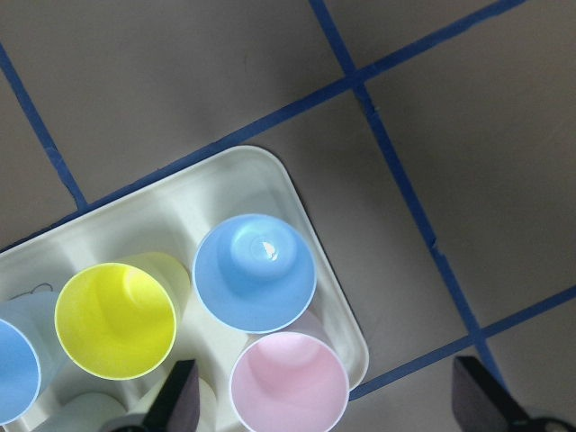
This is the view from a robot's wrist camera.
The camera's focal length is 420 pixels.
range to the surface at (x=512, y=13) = 29 centimeters
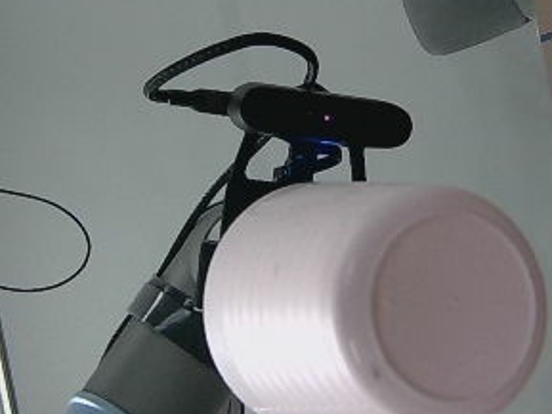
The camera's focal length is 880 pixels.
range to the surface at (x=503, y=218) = 23 centimeters
